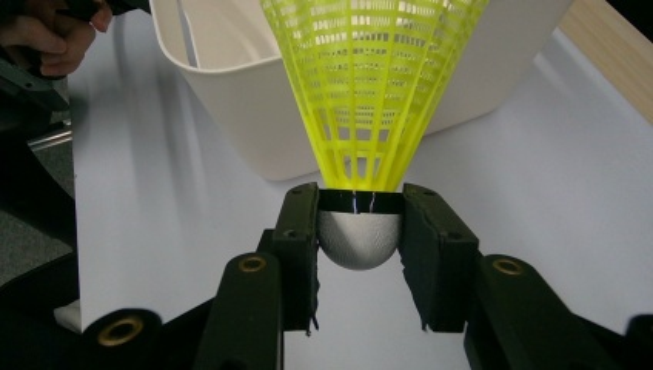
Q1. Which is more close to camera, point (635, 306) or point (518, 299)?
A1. Point (518, 299).

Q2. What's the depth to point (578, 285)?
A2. 24.5 cm.

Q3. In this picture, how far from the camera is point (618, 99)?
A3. 30.7 cm.

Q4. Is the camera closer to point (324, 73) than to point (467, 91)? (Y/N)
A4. Y.

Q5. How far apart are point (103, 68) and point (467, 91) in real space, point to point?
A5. 37.2 cm.

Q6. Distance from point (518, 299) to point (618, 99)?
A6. 35.9 cm.

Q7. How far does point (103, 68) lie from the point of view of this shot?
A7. 36.4 cm.

